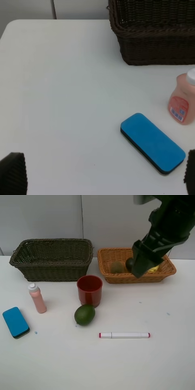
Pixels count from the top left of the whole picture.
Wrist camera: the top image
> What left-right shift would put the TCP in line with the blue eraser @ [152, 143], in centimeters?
9.9 cm to the right to line up with the blue eraser @ [152, 143].
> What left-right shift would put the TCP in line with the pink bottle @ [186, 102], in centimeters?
16.1 cm to the right to line up with the pink bottle @ [186, 102].
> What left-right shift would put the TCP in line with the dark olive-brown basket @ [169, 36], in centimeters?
15.9 cm to the right to line up with the dark olive-brown basket @ [169, 36].
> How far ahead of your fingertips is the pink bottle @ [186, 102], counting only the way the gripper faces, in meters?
0.250 m from the fingertips.
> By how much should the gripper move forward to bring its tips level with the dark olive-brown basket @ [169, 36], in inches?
Roughly 14.3 in ahead of the tips.
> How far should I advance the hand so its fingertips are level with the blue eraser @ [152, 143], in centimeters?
Close to 22.2 cm.
